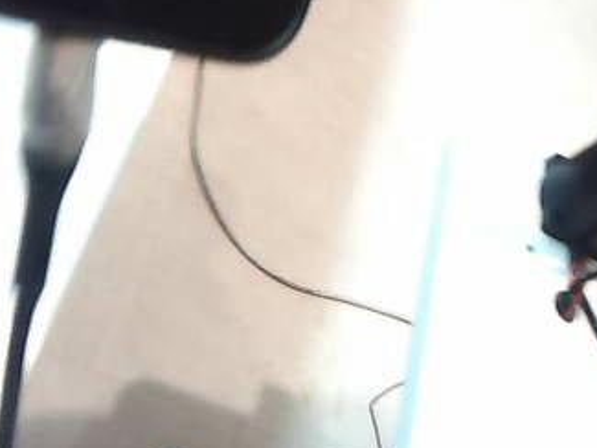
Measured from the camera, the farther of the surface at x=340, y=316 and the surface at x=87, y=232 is the surface at x=340, y=316.
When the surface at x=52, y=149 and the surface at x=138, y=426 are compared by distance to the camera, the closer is the surface at x=52, y=149.
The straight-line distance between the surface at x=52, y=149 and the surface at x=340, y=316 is 121.5 centimeters.
